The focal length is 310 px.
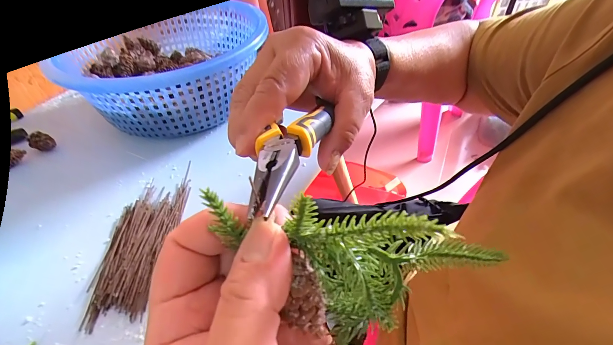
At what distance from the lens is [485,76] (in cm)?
30.6

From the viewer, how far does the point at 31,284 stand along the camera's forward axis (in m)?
0.271

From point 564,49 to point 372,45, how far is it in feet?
0.437

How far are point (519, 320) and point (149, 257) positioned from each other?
0.291 metres

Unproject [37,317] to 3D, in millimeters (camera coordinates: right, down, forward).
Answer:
(-214, 115, 249)

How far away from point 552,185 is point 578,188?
0.80 inches

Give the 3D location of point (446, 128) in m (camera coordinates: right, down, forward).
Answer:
(0.623, -0.194, 1.400)

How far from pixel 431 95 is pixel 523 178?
13.0cm

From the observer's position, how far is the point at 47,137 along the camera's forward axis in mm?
401

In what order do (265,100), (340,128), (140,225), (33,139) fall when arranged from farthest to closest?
(33,139)
(140,225)
(340,128)
(265,100)

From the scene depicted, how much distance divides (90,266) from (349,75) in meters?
0.278

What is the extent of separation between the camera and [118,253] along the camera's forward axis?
0.929 feet

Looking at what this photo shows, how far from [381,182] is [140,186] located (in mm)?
875

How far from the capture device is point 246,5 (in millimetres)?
469

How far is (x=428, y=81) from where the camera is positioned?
314 millimetres

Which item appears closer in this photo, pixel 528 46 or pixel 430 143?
pixel 528 46

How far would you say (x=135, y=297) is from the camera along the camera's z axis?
10.08 inches

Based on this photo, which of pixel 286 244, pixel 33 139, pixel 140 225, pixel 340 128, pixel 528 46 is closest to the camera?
pixel 286 244

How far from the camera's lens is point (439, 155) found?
139.4 cm

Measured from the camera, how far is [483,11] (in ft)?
3.616

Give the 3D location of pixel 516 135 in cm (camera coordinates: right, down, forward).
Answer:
(17.9, -3.2, 26.8)

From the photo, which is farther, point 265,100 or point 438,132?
point 438,132
